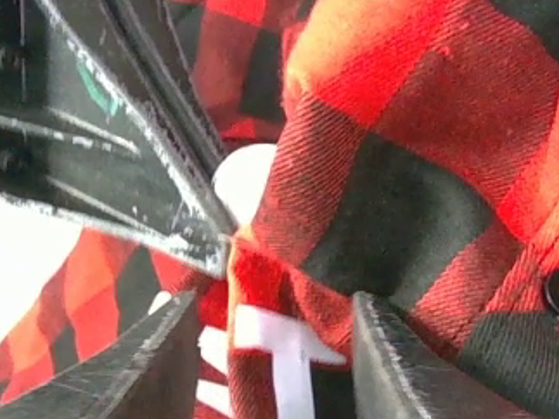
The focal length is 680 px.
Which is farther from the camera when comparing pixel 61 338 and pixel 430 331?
pixel 61 338

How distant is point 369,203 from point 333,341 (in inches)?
1.32

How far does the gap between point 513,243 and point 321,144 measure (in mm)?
46

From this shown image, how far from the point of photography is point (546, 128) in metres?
0.148

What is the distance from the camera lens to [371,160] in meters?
0.142

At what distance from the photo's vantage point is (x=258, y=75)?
0.807ft

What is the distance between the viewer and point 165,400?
112 millimetres

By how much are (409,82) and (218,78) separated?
5.44 inches

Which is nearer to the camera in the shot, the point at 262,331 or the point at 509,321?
the point at 509,321

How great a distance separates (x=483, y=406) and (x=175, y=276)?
0.627ft

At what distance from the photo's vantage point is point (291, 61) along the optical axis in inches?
5.62

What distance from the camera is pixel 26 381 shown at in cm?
36.8

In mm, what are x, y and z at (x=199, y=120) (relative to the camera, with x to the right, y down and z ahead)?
(-20, -23, 175)

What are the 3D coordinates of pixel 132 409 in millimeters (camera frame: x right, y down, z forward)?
(-20, 27, 92)

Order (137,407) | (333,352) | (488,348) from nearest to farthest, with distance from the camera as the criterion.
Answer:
1. (137,407)
2. (488,348)
3. (333,352)

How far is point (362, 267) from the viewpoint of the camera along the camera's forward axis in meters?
0.146

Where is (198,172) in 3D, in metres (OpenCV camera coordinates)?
(-0.020, -0.009, 0.169)

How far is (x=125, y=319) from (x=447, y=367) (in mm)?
222

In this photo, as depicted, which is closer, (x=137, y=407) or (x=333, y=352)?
(x=137, y=407)

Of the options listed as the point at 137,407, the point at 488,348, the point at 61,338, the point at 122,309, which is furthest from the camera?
the point at 61,338

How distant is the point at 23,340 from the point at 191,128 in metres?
0.267

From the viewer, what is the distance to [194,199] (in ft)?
0.550

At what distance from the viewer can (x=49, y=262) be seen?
38.6 cm
